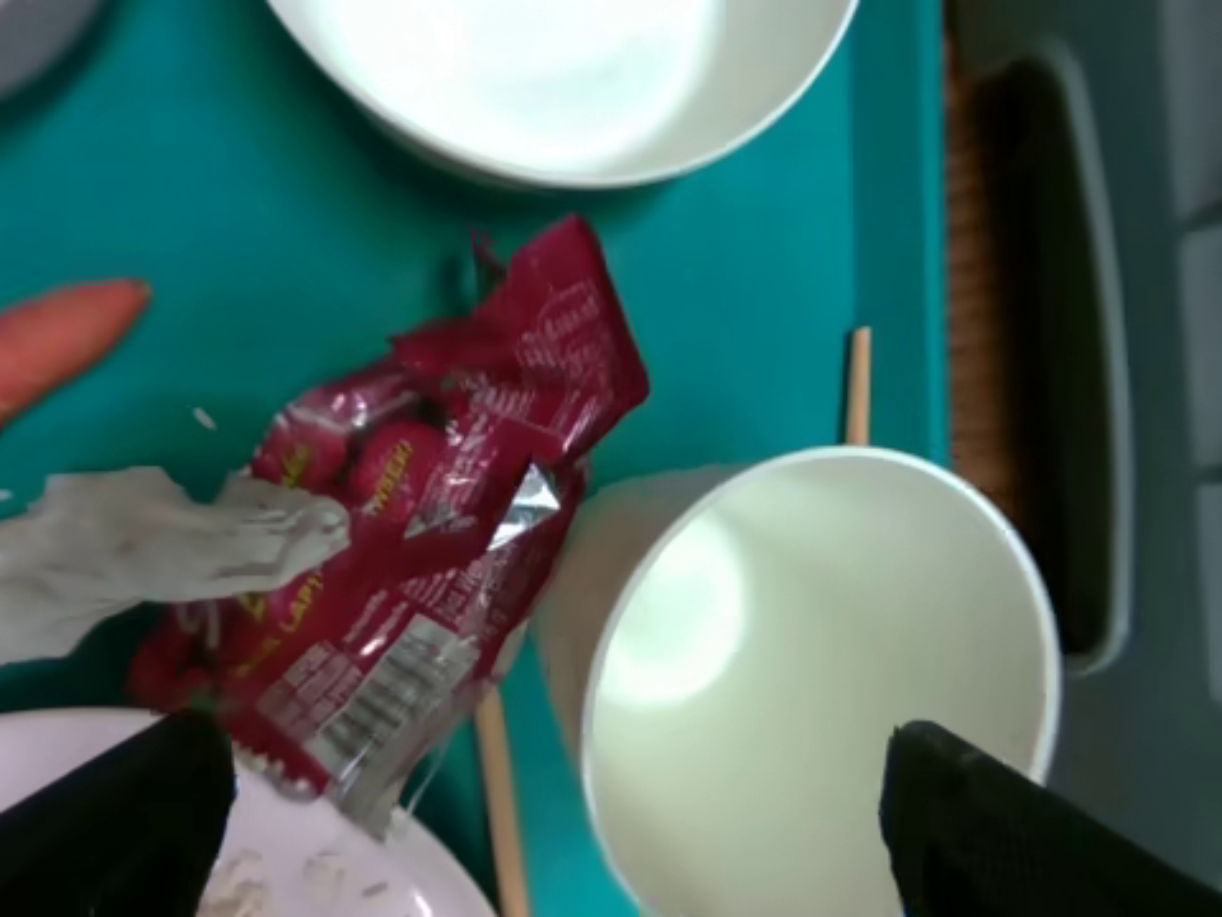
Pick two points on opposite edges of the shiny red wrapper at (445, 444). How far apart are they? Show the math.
Actual size ≈ 11.3 cm
Edges: (254, 770), (580, 217)
Size in pixels = sqrt((580 - 254)^2 + (770 - 217)^2) = 642 px
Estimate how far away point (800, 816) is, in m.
0.149
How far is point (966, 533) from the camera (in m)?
0.125
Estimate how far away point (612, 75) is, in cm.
18.2
